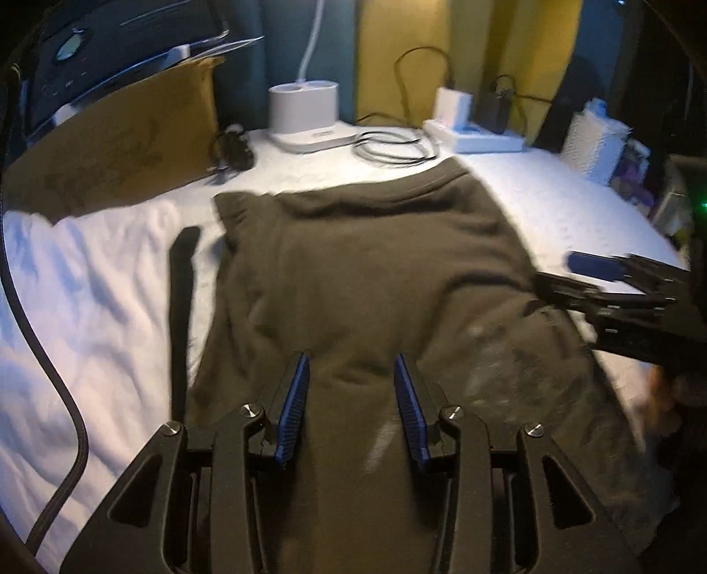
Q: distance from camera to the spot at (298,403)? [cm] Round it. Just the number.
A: 9
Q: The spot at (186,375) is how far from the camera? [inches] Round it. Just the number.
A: 5
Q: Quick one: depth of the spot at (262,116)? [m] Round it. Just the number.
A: 0.31
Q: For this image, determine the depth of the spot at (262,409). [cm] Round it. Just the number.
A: 8
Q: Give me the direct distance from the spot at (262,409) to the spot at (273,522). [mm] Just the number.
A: 51
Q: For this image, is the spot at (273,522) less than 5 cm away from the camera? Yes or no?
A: No.
